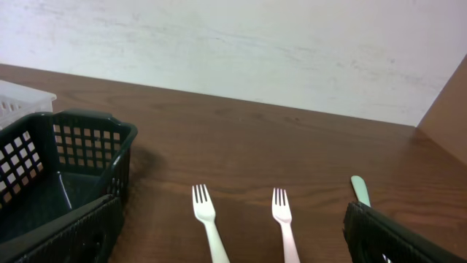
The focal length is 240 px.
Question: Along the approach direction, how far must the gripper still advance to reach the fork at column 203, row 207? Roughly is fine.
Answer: I'd say 17 cm.

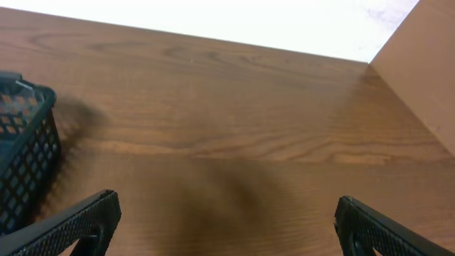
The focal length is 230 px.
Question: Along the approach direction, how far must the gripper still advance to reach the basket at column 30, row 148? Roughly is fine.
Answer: I'd say 11 cm.

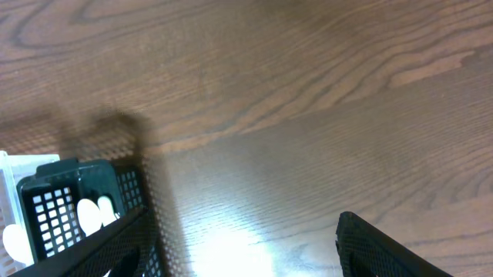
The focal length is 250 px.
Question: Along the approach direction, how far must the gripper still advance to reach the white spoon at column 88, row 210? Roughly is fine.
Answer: I'd say 21 cm.

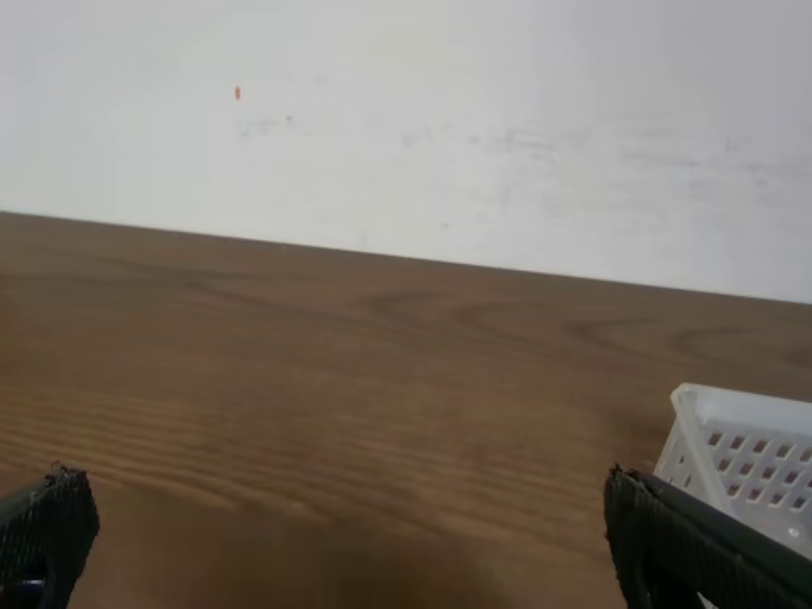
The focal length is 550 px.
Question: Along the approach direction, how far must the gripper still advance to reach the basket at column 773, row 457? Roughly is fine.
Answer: I'd say 20 cm.

